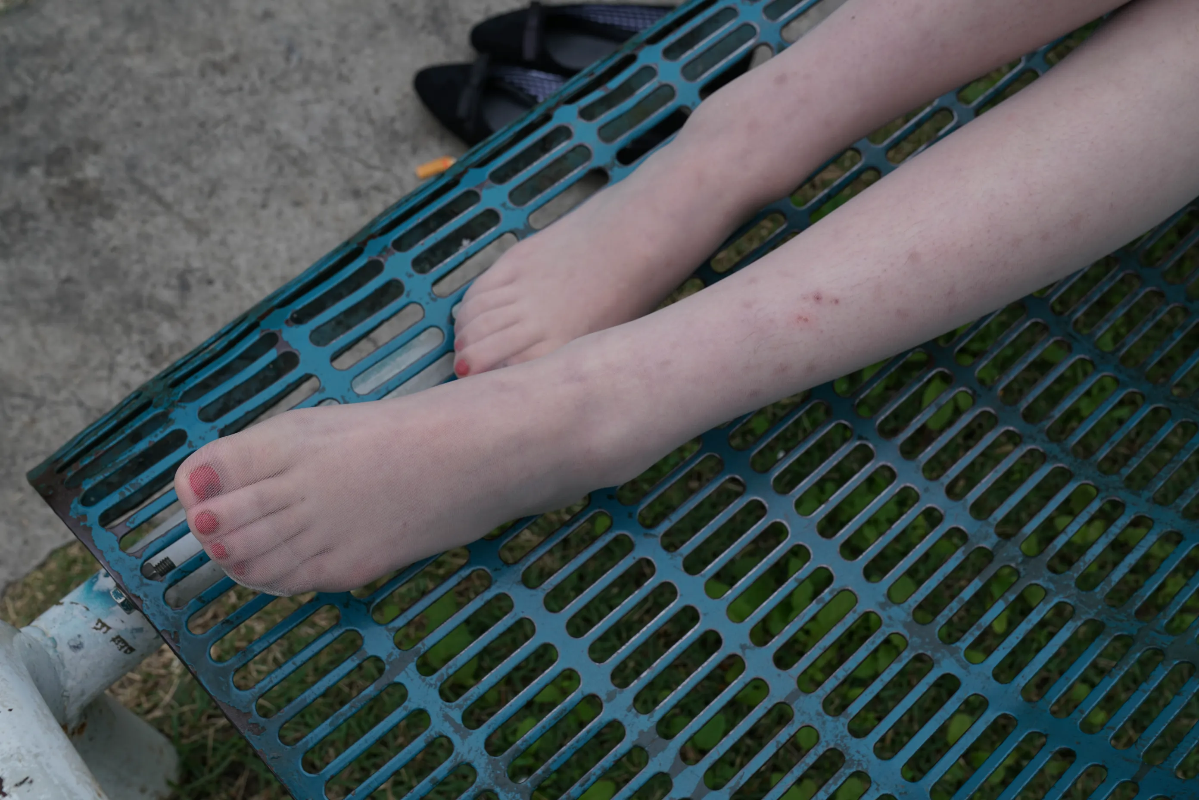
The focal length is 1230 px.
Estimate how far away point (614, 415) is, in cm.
56.7
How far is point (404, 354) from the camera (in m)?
0.637
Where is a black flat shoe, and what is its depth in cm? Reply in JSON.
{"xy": [482, 95], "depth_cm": 85.2}
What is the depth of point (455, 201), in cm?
66.0
